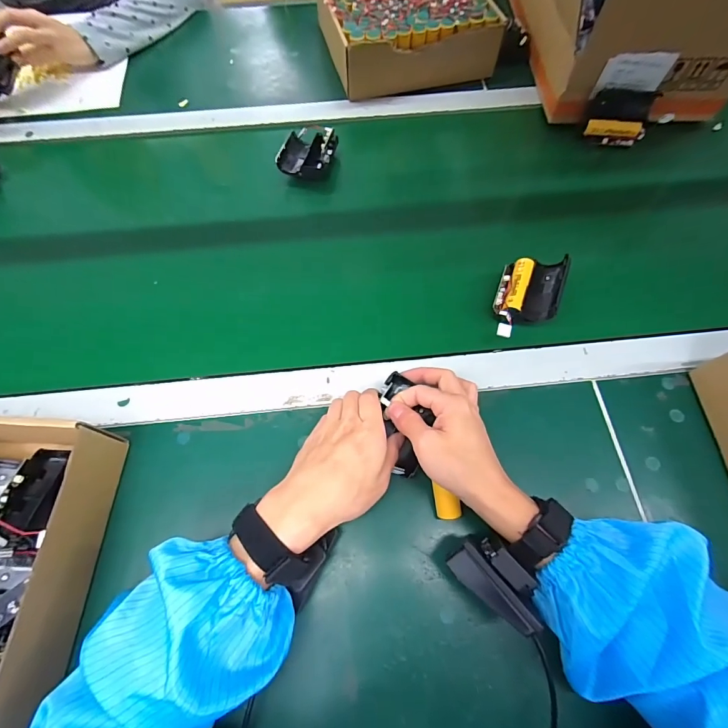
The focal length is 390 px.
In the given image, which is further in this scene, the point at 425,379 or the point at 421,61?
the point at 421,61

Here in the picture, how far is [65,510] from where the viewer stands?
29.5 cm

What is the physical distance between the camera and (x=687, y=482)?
1.190ft

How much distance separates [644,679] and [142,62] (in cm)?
113.2

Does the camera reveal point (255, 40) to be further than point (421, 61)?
Yes

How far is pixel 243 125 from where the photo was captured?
1.916 feet

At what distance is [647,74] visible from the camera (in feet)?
1.669

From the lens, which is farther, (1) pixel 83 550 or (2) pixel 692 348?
(2) pixel 692 348

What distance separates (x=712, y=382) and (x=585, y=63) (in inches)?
16.72

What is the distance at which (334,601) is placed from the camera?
32.6cm

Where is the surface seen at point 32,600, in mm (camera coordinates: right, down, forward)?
(-231, 164, 269)

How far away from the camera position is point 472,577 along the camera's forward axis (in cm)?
28.5

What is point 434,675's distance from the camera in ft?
0.995

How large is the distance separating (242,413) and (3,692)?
24.3cm

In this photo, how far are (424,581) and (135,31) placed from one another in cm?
91.0

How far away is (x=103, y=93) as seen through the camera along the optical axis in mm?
600

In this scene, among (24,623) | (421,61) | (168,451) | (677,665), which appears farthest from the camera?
(421,61)

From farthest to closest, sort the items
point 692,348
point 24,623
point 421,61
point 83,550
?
point 421,61
point 692,348
point 83,550
point 24,623

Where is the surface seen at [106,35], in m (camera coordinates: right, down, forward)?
(-0.410, -0.522, 0.614)

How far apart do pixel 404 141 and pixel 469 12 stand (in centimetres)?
21.2

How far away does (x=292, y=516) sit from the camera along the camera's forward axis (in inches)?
10.74

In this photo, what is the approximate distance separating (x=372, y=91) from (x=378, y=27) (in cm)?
7.4

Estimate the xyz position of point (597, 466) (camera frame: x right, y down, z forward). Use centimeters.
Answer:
(22.3, 9.8, 37.0)
